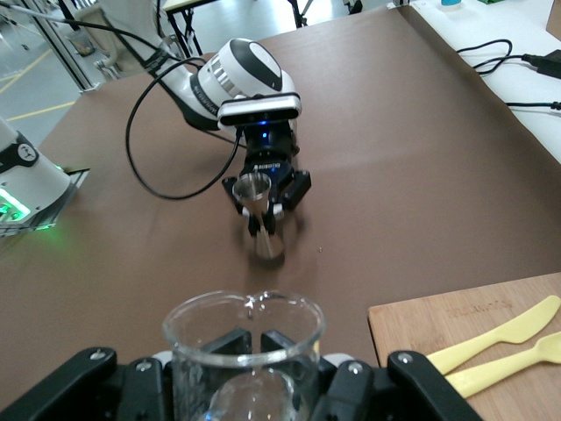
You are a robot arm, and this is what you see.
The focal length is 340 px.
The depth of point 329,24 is 44.2 in.
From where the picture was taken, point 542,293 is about 14.5 in away.
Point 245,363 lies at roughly 4.1 in from the camera.
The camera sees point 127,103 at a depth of 42.6 in.
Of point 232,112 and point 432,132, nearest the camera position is point 232,112.
